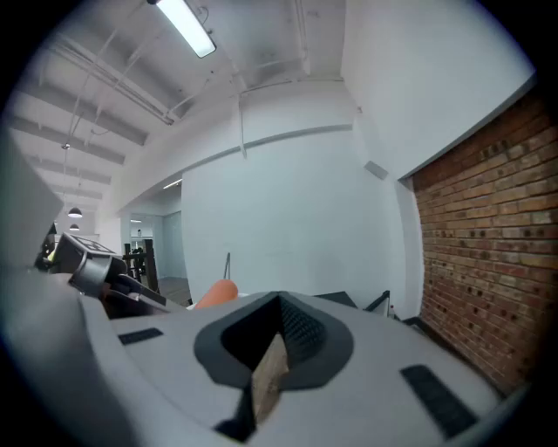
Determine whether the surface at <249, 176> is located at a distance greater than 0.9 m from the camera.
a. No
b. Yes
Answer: b. Yes
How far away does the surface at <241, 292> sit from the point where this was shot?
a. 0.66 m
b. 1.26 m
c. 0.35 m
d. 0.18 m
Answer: b. 1.26 m
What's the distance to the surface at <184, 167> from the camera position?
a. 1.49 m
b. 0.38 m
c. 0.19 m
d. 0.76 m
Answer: a. 1.49 m
